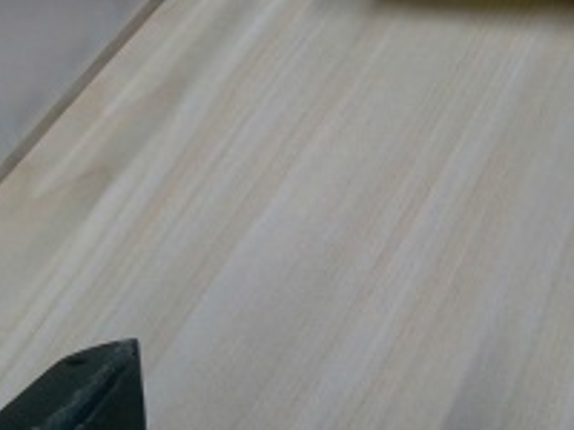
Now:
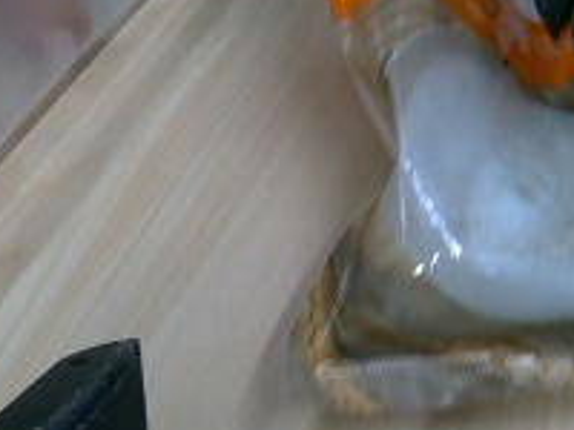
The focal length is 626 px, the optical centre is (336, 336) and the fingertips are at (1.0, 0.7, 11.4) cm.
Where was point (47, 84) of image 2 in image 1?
[131, 11]
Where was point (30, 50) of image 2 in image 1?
out of view
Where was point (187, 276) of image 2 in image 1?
[266, 195]
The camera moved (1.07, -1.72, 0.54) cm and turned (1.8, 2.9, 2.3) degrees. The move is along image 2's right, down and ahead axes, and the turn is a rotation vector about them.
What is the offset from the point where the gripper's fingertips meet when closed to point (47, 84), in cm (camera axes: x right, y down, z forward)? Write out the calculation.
Same point in image 1: (131, 11)
Lens distortion: small
With the camera's turn undone = (131, 11) rotated by (-1.8, -2.9, -2.3) degrees = (86, 39)
Parallax in y = 39 - 84 = -45 px
Pixels from centre = 39 - 336 = -297 px
Depth = (focal length * move down - pixels from centre * move ahead) / parallax = (626 * (-1.72) - (-297) * 0.54) / (-45) = (-1076.72 - (-160.38)) / (-45) = -916.34 / (-45) = 20.4 cm
Right of the camera = (x - centre x) * depth / focal length = (47 - 336) * 20.4 / 626 = -9.4 cm
Down from the camera = (y - centre y) * depth / focal length = (84 - 336) * 20.4 / 626 = -8.2 cm
Offset = (right, down, depth) - fingertips = (-9.4, -8.2, 20.4) - (1.0, 0.7, 11.4) = (-10.4, -8.9, 9.0) cm
Would the fingertips close on that exact spot? no
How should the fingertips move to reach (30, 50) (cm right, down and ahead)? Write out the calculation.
Same point in image 1: out of view, so can't triangulate
Estimated depth ≈ 18.1 cm
Right of the camera ≈ -9.0 cm
Down from the camera ≈ -8.4 cm
Offset = (right, down, depth) - fingertips = (-9.0, -8.4, 18.1) - (1.0, 0.7, 11.4) = (-10.0, -9.1, 6.7) cm
Would the fingertips close on that exact spot? no
